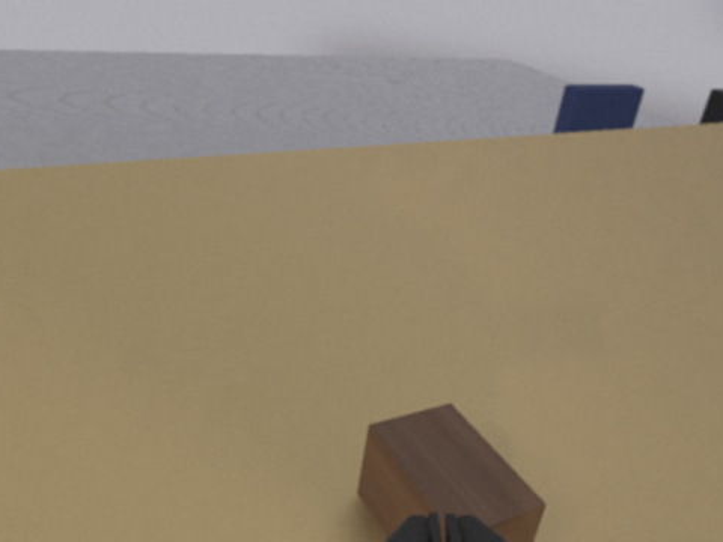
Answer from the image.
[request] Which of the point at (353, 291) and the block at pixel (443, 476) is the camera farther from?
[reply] point at (353, 291)
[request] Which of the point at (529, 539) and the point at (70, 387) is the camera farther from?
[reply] point at (70, 387)
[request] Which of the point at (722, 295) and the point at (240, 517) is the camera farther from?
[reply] point at (722, 295)
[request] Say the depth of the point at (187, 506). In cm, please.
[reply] 21.9
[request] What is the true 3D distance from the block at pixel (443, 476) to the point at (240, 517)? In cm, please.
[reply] 6.4
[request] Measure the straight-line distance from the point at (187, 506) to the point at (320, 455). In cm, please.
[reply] 4.7
